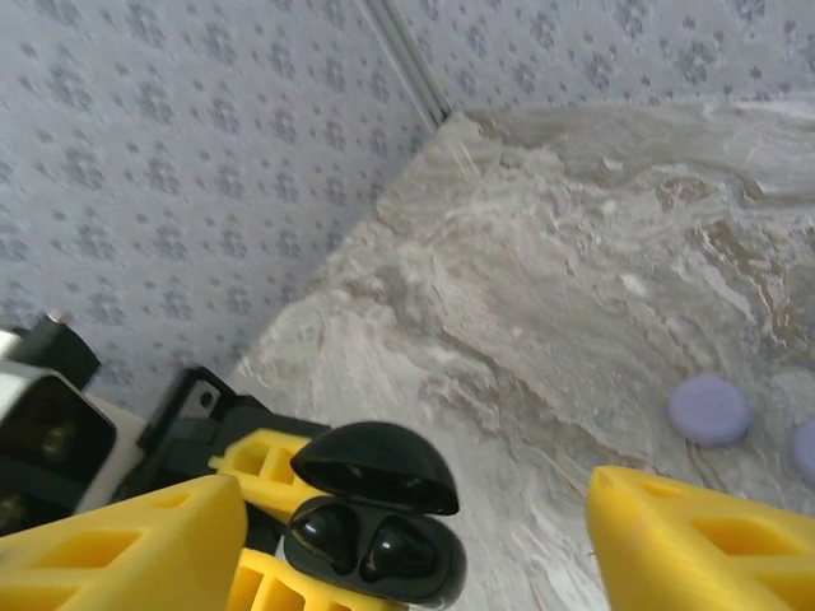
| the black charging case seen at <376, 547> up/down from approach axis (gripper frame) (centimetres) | down: 3 |
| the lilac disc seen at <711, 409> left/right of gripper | right |
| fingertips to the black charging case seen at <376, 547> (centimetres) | 3 |
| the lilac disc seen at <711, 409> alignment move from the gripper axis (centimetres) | right: 20, down: 14 |
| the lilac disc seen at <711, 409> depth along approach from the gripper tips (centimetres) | 20 |
